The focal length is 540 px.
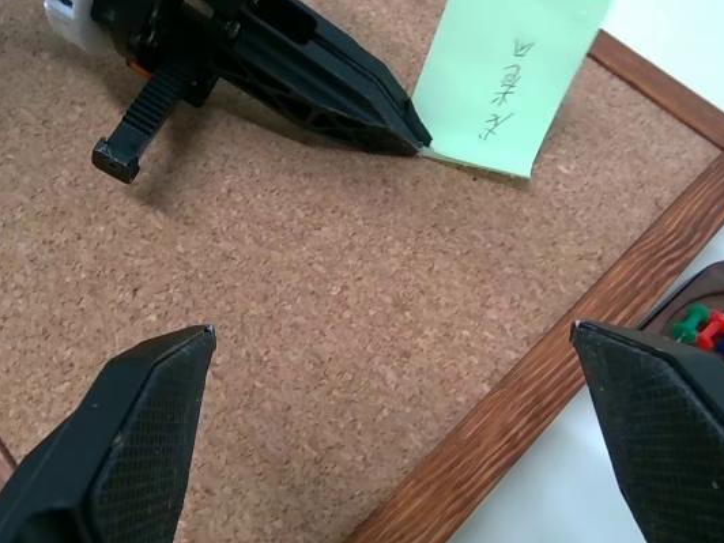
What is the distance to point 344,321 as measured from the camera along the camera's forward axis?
6.32 inches

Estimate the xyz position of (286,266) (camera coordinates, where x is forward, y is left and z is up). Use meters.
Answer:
(0.167, 0.024, 0.002)

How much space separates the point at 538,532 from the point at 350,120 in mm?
138

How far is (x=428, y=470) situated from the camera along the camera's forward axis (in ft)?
0.464

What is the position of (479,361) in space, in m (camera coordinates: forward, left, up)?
(0.161, -0.035, -0.027)

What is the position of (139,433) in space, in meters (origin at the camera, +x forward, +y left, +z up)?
(0.067, 0.029, -0.021)

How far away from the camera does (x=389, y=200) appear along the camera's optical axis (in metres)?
0.185

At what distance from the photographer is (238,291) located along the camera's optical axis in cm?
16.1

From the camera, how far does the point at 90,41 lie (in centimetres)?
16.4

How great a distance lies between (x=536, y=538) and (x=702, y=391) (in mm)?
99

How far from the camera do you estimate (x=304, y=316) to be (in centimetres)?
16.0

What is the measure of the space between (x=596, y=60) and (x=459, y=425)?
17.9 cm

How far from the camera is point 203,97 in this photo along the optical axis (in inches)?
7.27

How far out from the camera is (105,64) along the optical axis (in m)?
0.198

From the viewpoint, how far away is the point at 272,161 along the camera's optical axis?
0.187 meters

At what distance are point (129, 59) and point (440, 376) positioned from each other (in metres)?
0.138

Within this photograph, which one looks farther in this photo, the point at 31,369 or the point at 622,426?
the point at 31,369

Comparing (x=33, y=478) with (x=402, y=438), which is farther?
(x=402, y=438)

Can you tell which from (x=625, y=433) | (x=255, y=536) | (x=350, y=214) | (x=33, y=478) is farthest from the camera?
(x=350, y=214)

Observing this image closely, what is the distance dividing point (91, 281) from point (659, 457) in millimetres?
148

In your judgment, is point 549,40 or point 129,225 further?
point 549,40

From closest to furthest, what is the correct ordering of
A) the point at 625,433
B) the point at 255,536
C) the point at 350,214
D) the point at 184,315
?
the point at 625,433
the point at 255,536
the point at 184,315
the point at 350,214

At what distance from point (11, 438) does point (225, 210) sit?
8.9 cm
